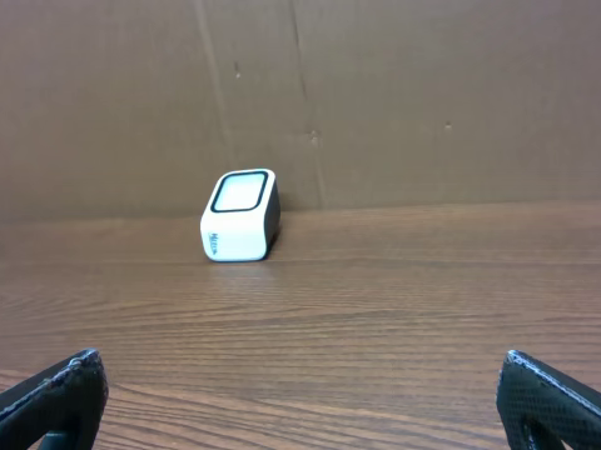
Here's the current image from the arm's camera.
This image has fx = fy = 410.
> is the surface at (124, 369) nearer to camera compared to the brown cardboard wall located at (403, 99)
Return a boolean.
true
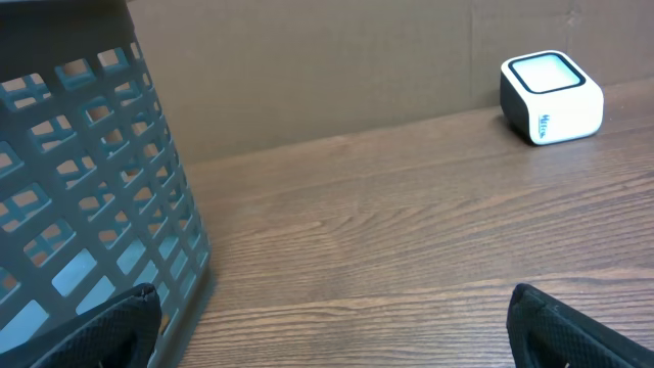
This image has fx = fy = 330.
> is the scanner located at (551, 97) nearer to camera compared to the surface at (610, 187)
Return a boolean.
false
